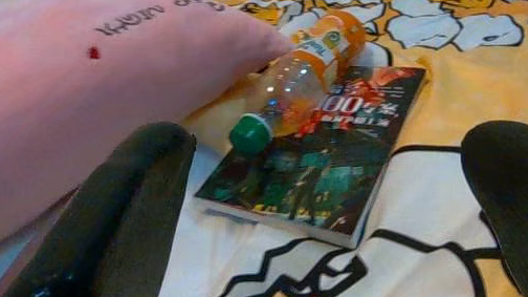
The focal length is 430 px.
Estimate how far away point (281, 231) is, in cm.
28.8
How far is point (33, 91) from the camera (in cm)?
27.8
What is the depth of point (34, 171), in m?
0.28
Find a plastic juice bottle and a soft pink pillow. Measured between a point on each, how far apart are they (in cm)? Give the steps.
Plastic juice bottle: at (295, 82), depth ≈ 36.8 cm
Soft pink pillow: at (82, 61), depth ≈ 29.9 cm
Gap across the image ≈ 15.0 cm
Depth gap = 36.8 - 29.9 = 6.9 cm
Straight-line distance = sqrt(gap across the image^2 + depth gap^2) = sqrt(15.0^2 + 6.9^2) = 16.5 cm
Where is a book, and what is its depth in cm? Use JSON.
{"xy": [312, 184], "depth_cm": 31.2}
